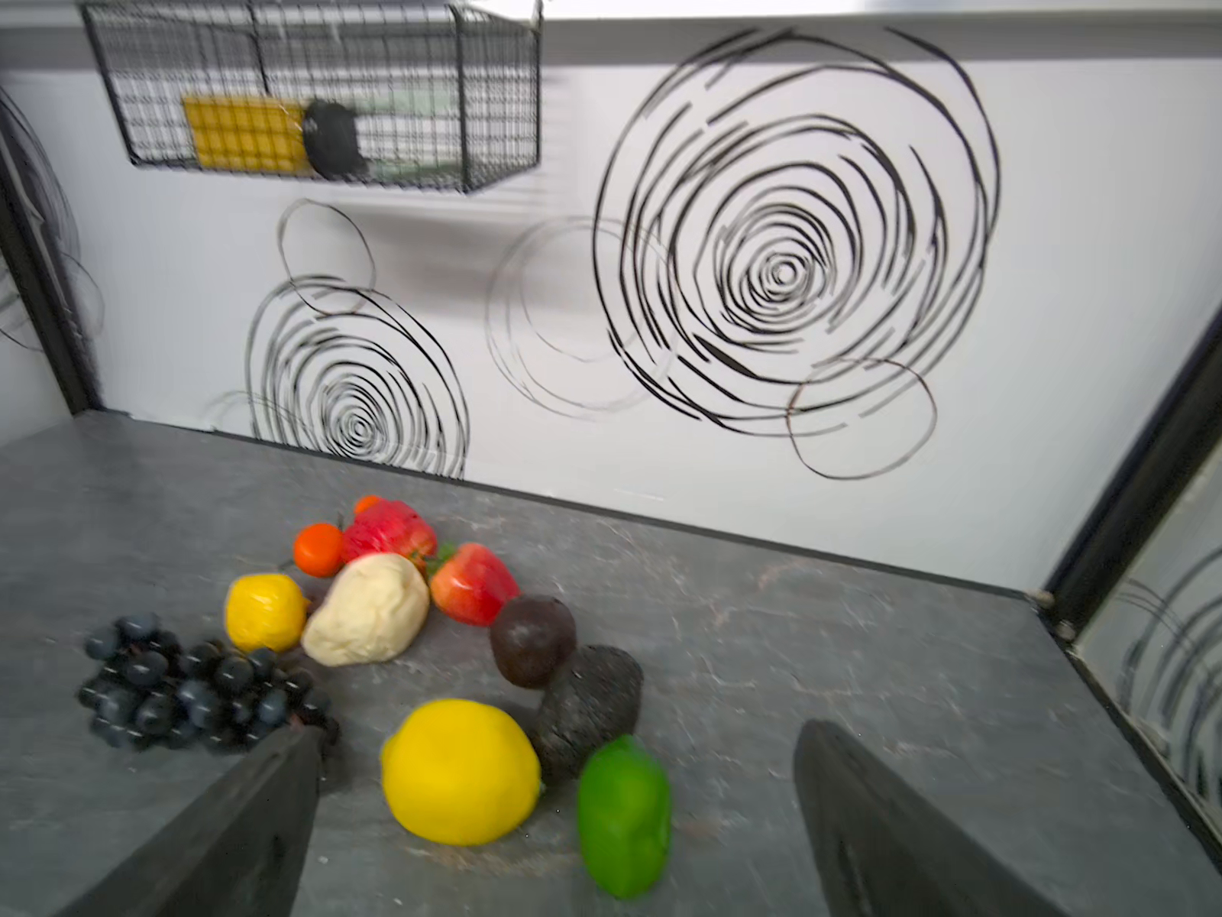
As seen in the photo, which lies farther from the camera: the strawberry @ (472, 587) or the large lemon @ (461, 769)? Use a full sentence.
Of the strawberry @ (472, 587) and the large lemon @ (461, 769), the one with the larger depth is the strawberry.
Give me the depth of the yellow lemon @ (263, 603). Report lengths in cm. A rough figure will do. Use a full sentence.
The camera depth at the yellow lemon @ (263, 603) is 36 cm.
Find the true width of the large lemon @ (461, 769). Report lengths in cm. A rough figure will do. Use a full sentence.
A grasp on the large lemon @ (461, 769) requires a jaw opening of about 8 cm.
